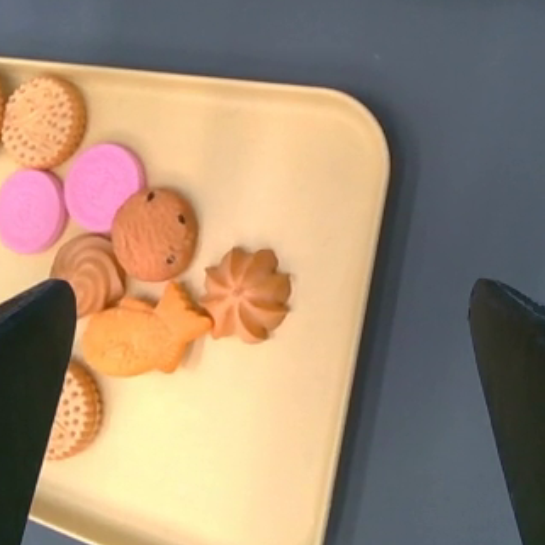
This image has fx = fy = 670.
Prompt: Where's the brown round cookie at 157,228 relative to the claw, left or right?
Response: Left, no doubt.

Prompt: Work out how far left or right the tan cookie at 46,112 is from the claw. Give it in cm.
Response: Looks like 11.7 cm left.

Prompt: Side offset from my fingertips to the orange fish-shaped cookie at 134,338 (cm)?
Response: It comes to 6.6 cm left.

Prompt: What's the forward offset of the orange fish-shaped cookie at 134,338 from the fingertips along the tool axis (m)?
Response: Roughly 0.069 m.

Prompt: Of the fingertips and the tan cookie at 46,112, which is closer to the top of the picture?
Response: The tan cookie at 46,112 is nearer the top of the picture than the fingertips.

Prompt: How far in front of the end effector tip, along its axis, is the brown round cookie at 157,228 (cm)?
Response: About 11.0 cm along the axis.

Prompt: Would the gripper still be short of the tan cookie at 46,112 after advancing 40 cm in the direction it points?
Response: nope

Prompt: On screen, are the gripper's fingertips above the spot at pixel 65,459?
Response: Yep.

